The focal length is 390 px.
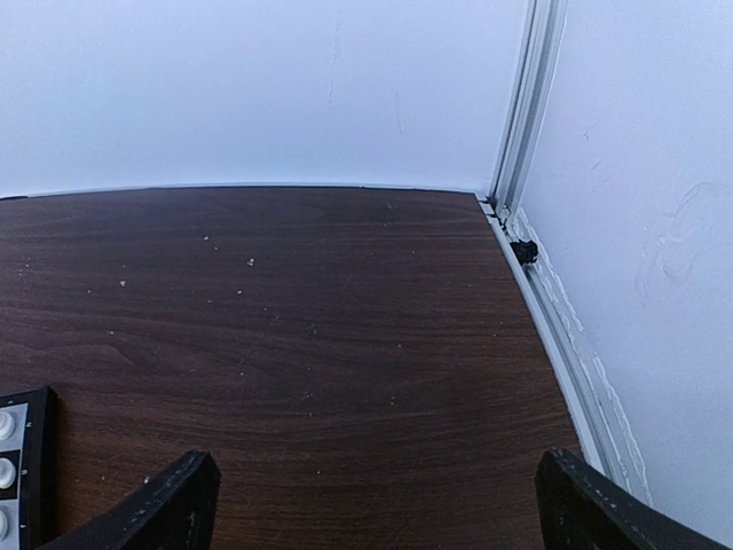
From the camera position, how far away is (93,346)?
0.737 ft

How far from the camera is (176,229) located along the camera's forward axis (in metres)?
0.337

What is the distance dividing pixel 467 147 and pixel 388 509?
1.228 feet

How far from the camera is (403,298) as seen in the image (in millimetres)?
288

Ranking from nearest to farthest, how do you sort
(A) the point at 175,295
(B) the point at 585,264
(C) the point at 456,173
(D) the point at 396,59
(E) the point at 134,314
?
(E) the point at 134,314 < (A) the point at 175,295 < (B) the point at 585,264 < (D) the point at 396,59 < (C) the point at 456,173

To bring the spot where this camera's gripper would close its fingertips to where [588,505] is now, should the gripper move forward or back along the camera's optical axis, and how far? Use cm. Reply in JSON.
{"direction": "back", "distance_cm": 2.4}

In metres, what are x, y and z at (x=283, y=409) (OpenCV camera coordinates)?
(-0.051, 0.079, 0.210)

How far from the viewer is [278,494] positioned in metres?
0.171

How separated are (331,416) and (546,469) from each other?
14.0 centimetres

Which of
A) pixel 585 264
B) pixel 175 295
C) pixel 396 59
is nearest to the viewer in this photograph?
pixel 175 295

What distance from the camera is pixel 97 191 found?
0.389 m

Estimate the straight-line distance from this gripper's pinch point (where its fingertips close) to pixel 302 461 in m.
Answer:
0.111

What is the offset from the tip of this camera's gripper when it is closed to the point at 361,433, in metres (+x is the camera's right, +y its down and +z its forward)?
(-0.008, 0.034, 0.110)

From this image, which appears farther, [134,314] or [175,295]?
[175,295]

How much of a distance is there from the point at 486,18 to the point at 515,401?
13.94 inches

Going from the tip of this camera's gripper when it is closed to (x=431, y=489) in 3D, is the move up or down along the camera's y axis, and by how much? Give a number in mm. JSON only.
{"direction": "down", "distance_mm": 58}

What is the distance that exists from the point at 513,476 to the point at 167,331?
9.43 inches

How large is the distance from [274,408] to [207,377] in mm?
48

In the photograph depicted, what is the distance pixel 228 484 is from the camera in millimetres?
172

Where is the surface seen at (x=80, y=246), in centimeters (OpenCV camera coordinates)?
(-28.7, -2.5, 30.8)

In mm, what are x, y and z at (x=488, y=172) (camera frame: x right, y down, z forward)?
(138, -119, 439)

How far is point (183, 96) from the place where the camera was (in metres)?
0.359

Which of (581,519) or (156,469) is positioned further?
(156,469)

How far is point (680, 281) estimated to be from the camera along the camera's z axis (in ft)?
0.635

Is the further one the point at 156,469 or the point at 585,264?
the point at 585,264

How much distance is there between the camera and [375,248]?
33.3 cm

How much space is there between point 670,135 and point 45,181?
26.78 inches
